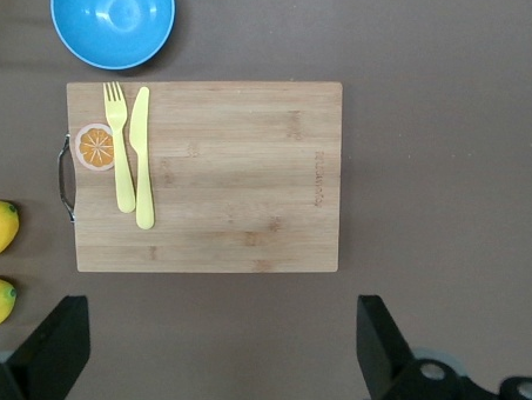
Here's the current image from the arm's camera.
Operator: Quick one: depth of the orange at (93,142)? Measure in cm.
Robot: approximately 55.0 cm
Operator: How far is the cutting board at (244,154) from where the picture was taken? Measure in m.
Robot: approximately 0.554 m
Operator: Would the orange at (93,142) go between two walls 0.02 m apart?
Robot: no
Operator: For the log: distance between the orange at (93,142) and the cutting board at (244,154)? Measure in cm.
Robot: approximately 18.4 cm
